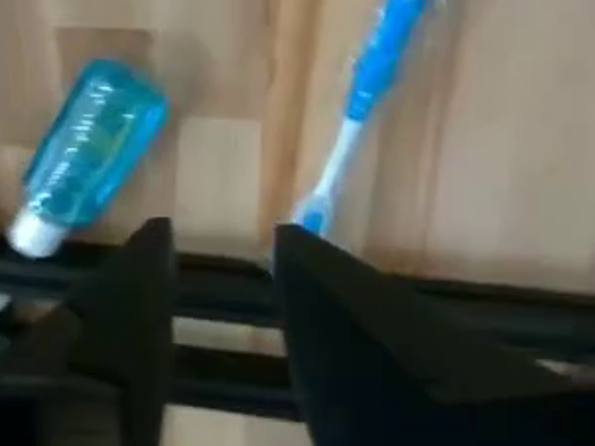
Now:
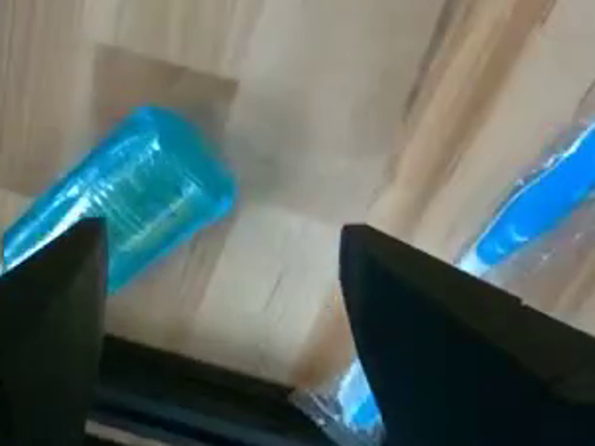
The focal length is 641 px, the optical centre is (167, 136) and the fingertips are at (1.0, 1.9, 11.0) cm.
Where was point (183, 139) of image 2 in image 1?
[125, 78]
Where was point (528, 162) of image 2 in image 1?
[358, 44]
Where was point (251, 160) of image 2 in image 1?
[176, 85]
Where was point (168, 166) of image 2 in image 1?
[119, 97]
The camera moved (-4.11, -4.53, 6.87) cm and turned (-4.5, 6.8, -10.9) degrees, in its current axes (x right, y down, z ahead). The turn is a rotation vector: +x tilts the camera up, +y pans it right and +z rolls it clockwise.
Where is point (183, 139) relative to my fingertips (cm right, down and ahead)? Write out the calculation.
Match in image 1: (125, 78)
Lens distortion: small
Corrected for the turn = (125, 78) rotated by (4.5, -6.8, 10.9) degrees = (64, 11)
Disparity in y = 11 - 139 = -128 px
Pixels from centre = 11 - 136 = -125 px
Depth = (focal length * move down - pixels from centre * move ahead) / disparity = (641 * (-4.53) - (-125) * 6.87) / (-128) = (-2903.73 - (-858.75)) / (-128) = -2044.98 / (-128) = 16.0 cm
Right of the camera = (x - centre x) * depth / focal length = (183 - 167) * 16.0 / 641 = 0.4 cm
Down from the camera = (y - centre y) * depth / focal length = (139 - 136) * 16.0 / 641 = 0.1 cm
From the fingertips = (right, down, depth) - fingertips = (0.4, 0.1, 16.0) - (1.0, 1.9, 11.0) = (-0.6, -1.8, 5.0) cm
Would closing now pinch that exact spot? no
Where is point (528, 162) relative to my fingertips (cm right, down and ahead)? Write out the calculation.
Match in image 1: (358, 44)
Lens distortion: small
Corrected for the turn = (358, 44) rotated by (4.5, -6.8, 10.9) degrees = (298, 26)
Disparity in x = 298 - 528 = -230 px
Pixels from centre = 298 - 167 = 131 px
Depth = (focal length * move right - pixels from centre * move ahead) / disparity = (641 * (-4.11) - 131 * 6.87) / (-230) = (-2634.51 - 899.97) / (-230) = -3534.48 / (-230) = 15.4 cm
Right of the camera = (x - centre x) * depth / focal length = (528 - 167) * 15.4 / 641 = 8.7 cm
Down from the camera = (y - centre y) * depth / focal length = (162 - 136) * 15.4 / 641 = 0.6 cm
From the fingertips = (right, down, depth) - fingertips = (8.7, 0.6, 15.4) - (1.0, 1.9, 11.0) = (7.7, -1.3, 4.4) cm
Would closing now pinch that exact spot? no
